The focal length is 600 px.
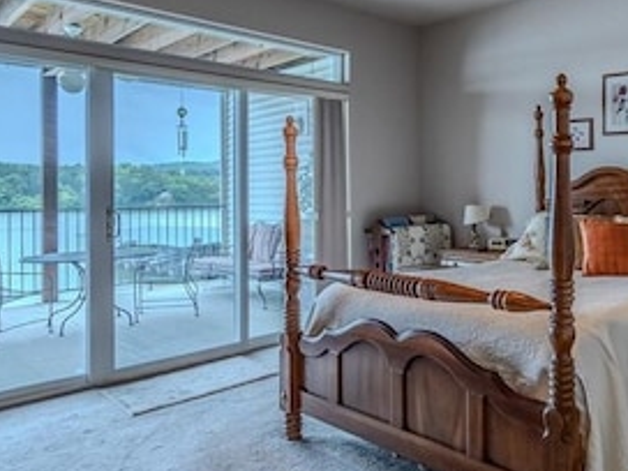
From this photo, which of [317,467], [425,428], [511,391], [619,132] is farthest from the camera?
[619,132]

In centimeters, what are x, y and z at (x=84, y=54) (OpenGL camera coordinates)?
(-139, 118, -430)

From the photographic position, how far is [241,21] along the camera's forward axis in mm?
4745

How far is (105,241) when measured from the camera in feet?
14.9

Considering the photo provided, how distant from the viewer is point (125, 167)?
466 centimetres

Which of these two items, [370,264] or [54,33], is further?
[370,264]

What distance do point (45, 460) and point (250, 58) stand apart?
3065 millimetres

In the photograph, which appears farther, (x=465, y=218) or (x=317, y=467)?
(x=465, y=218)

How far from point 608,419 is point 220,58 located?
3.94 meters

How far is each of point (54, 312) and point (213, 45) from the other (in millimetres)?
2223

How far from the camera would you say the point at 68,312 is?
4846 millimetres

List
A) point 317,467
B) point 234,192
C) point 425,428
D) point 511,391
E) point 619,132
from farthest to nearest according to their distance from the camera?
point 234,192 → point 619,132 → point 317,467 → point 425,428 → point 511,391

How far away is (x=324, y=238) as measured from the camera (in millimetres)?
5429

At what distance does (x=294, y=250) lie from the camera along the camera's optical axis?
134 inches

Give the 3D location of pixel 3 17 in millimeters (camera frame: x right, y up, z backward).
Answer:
(-1799, 1353, -4195)

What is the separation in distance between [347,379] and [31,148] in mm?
2711

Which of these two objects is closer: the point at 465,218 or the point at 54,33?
the point at 54,33

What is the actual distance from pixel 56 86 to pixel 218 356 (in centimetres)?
219

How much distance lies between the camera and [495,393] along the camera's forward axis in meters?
2.20

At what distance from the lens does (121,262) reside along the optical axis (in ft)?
15.4

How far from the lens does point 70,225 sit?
4.56m

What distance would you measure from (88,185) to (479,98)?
3.12m

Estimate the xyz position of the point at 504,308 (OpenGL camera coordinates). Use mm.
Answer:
(670, -256, -2046)
